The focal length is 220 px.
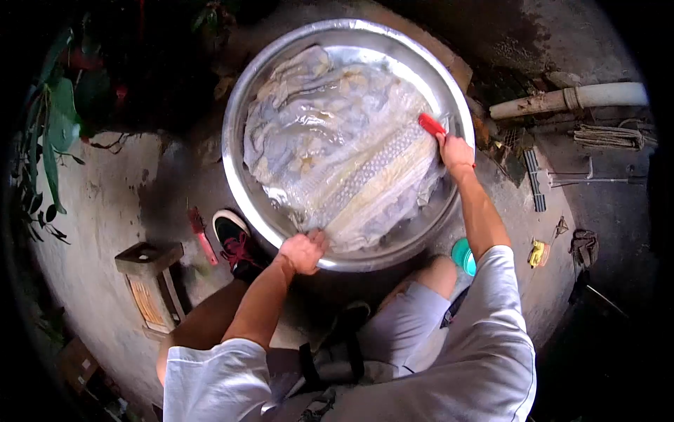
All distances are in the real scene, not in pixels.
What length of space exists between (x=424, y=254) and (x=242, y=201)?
1.853 feet

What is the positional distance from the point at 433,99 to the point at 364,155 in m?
0.283

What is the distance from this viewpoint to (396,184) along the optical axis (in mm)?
572

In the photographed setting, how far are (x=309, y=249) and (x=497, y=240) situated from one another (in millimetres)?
380

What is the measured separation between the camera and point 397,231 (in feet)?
2.021

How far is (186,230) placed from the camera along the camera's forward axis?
0.604 metres

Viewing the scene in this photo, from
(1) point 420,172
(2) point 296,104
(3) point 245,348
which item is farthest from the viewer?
(1) point 420,172

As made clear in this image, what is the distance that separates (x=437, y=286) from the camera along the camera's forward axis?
0.507 meters

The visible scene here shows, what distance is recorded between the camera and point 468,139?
50.9 cm

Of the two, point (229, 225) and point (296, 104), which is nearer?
point (296, 104)

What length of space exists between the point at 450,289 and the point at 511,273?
12.48 inches

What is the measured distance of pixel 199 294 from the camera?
0.644 metres

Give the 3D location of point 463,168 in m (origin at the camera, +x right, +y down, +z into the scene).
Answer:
(0.291, -0.080, 0.424)

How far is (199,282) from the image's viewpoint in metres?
0.642

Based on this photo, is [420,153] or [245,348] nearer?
[245,348]

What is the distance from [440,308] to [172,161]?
0.946 m

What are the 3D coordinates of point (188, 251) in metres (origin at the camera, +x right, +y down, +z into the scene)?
(-0.528, 0.170, 0.620)

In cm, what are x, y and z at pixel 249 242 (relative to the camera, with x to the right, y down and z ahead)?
(-26.5, 12.1, 61.6)

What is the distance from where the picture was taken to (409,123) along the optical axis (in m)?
0.564

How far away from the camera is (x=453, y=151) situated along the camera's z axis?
1.501 feet

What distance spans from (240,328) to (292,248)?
224mm

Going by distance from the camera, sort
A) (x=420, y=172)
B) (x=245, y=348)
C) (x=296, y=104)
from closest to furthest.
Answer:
(x=245, y=348), (x=296, y=104), (x=420, y=172)
